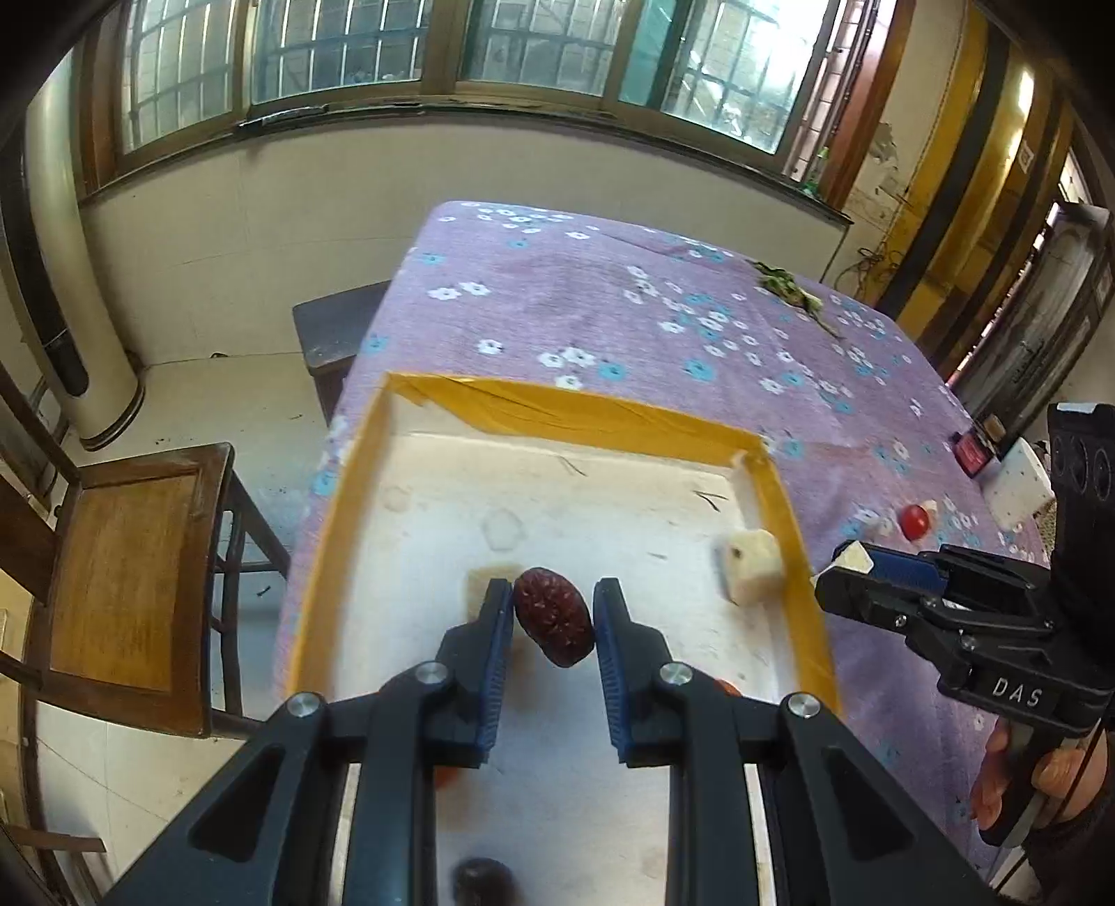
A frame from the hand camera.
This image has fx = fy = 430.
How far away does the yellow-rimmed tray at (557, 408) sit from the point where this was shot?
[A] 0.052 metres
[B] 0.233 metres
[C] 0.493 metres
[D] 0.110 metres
B
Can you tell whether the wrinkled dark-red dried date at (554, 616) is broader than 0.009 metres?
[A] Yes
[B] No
A
